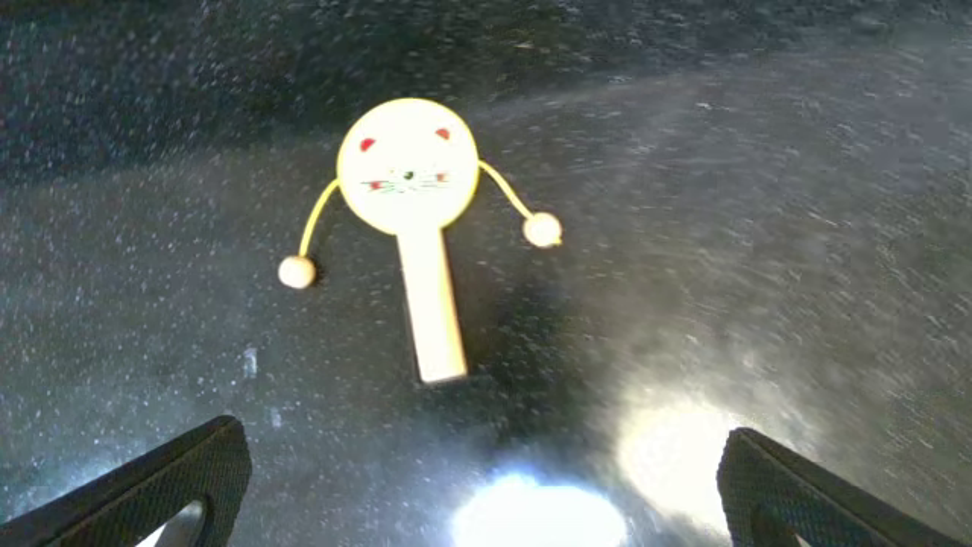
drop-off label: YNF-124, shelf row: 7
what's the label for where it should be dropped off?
it's YNF-124

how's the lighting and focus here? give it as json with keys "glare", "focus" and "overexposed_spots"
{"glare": "bright reflections near the bottom", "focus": "a bit soft", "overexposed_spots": true}

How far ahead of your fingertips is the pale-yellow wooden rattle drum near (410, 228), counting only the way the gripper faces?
82 mm in the pointing direction.

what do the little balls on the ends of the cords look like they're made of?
they look like they're made of light-coloured wood.

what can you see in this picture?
a pale rattle drum with an animal face on a dark speckled surface, plus two dark gripper fingers at the bottom edge.

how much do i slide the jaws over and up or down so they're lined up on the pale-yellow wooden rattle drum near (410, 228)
Correction is 26 mm left and 9 mm up.

